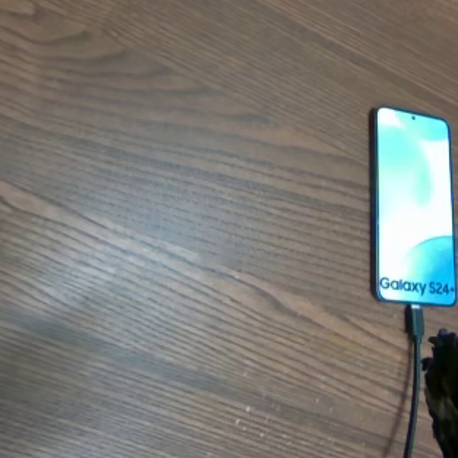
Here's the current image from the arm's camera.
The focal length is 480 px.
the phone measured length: 15.6 cm
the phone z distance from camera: 36.6 cm
